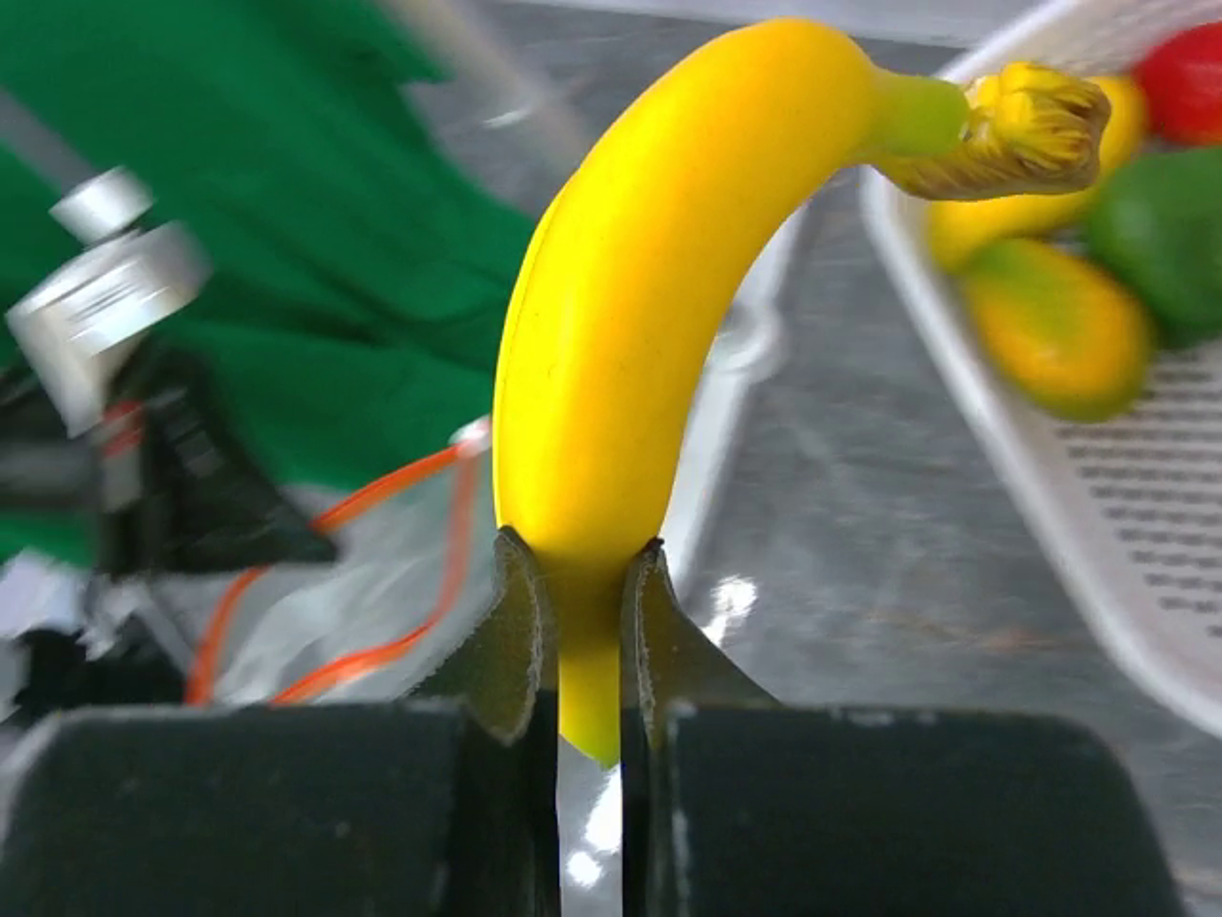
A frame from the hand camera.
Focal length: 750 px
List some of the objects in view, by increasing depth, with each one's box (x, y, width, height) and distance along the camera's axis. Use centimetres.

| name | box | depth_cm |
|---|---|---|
| green avocado | [1085, 147, 137, 203] | 34.5 |
| yellow fruit | [959, 239, 196, 183] | 34.9 |
| white plastic basket | [863, 0, 359, 736] | 37.4 |
| red tomato | [1134, 23, 88, 122] | 37.7 |
| yellow fruit | [926, 75, 222, 198] | 41.3 |
| green cloth | [0, 0, 531, 487] | 54.5 |

